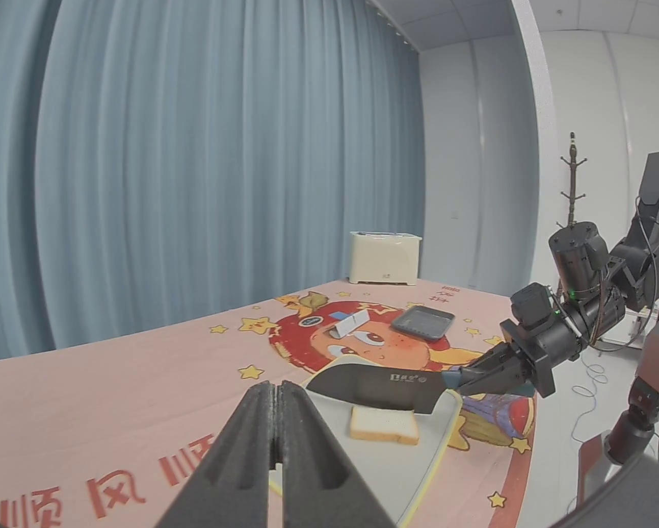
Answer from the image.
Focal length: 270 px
[request] How far back from the lens is the surface at <205, 205> in inches? Digits only.
[reply] 37.9
[request] What's the distance from my viewpoint to the surface at <372, 84> in inches? Digits only.
[reply] 72.6
[request] Hey, which is nearer the camera, the surface at <215, 249> or the surface at <437, 426>?
[reply] surface at <437, 426>
[request] What distance is there between the surface at <215, 249> and the surface at <437, 426> in inches? Digits only.
[reply] 39.6
